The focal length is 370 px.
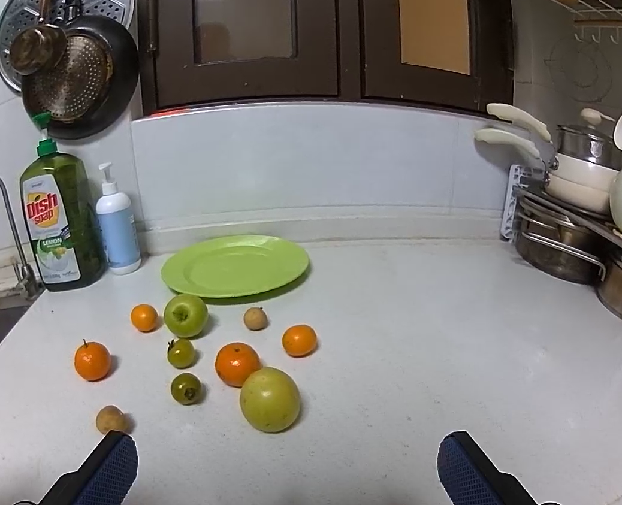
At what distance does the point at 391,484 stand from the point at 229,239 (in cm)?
50.0

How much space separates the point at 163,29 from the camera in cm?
56.6

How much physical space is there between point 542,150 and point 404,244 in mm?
362

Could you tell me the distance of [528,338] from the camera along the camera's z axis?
15.84 inches

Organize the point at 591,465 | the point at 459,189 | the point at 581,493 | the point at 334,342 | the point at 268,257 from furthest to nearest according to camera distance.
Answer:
the point at 459,189 → the point at 268,257 → the point at 334,342 → the point at 591,465 → the point at 581,493

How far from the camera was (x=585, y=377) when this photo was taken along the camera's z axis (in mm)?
327

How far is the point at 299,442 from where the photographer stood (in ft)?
0.87

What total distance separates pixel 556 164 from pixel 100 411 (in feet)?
2.52

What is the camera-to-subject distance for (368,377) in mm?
341

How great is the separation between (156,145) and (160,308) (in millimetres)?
300

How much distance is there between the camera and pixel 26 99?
46.5 cm

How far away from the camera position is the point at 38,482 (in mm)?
196

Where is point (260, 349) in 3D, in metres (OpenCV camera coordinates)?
(-0.054, 0.103, 0.380)

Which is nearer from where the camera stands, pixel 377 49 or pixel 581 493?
pixel 581 493

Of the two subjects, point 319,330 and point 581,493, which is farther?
point 319,330

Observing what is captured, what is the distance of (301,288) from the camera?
511 millimetres

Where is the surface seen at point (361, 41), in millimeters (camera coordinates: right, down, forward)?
(102, -418, 636)

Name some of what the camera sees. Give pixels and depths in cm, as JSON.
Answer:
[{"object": "green apple", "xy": [185, 316], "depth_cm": 38.3}, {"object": "large yellow-green fruit", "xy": [269, 398], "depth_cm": 26.3}, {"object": "green plate", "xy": [235, 268], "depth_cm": 56.2}]
